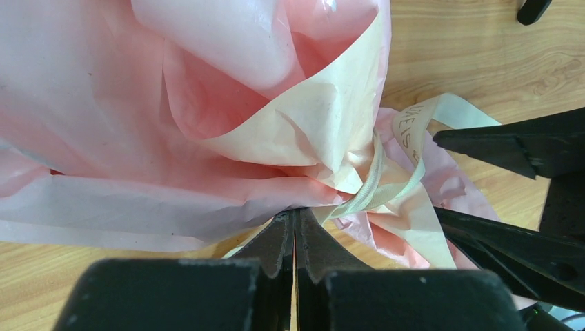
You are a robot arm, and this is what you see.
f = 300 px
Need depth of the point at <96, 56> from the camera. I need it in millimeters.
124 mm

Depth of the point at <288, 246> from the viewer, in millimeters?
87 mm

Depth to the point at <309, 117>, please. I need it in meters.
0.105 m

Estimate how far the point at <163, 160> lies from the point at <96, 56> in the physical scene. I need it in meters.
0.051 m

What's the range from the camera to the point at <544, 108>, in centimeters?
32.4 cm

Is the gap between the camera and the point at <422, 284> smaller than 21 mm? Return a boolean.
False

